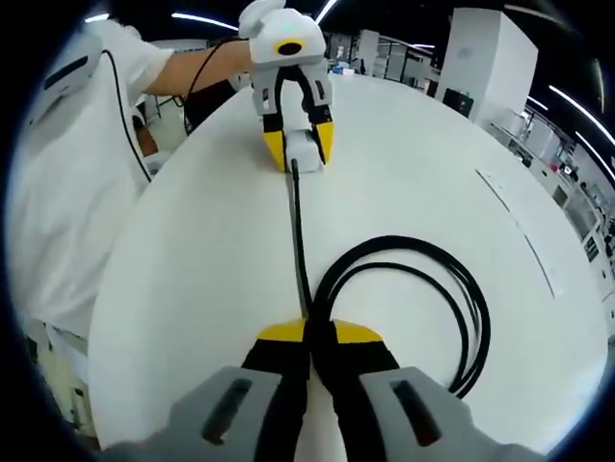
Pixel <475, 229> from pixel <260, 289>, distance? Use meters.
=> approximately 0.250 meters
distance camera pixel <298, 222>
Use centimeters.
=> approximately 18.0 centimeters
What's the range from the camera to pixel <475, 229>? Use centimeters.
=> approximately 18.8 centimeters
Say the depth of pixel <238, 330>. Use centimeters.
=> approximately 12.1 centimeters
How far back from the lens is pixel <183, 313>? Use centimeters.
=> approximately 12.3 centimeters
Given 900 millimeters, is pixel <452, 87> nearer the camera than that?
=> no
